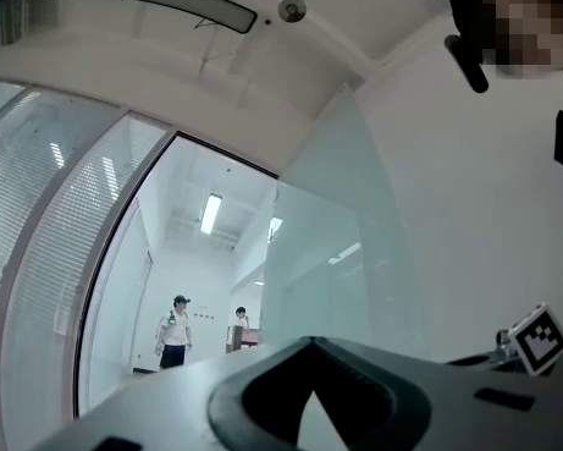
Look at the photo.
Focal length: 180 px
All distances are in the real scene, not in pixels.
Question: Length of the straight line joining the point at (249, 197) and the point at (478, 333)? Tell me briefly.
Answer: It's about 371 centimeters.

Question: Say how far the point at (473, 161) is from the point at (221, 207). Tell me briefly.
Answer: Estimated: 398 centimeters.

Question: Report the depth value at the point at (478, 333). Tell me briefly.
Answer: 29 centimeters from the camera.

